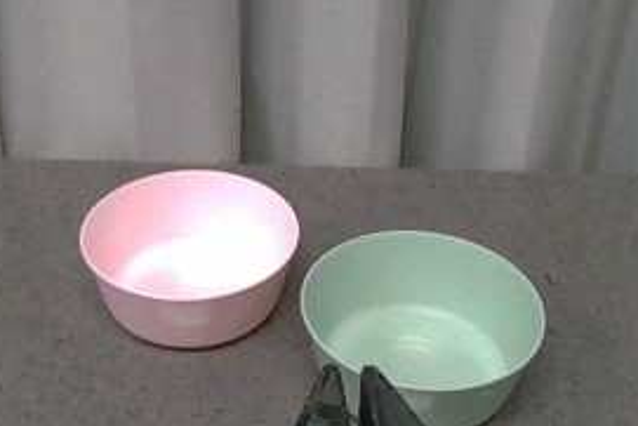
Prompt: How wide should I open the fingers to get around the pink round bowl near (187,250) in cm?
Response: 11.2 cm

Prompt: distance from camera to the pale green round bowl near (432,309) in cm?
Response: 51.4 cm

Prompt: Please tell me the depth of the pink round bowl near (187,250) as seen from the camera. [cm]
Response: 56.7 cm

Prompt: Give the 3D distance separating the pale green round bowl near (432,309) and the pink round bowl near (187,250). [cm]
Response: 15.0 cm

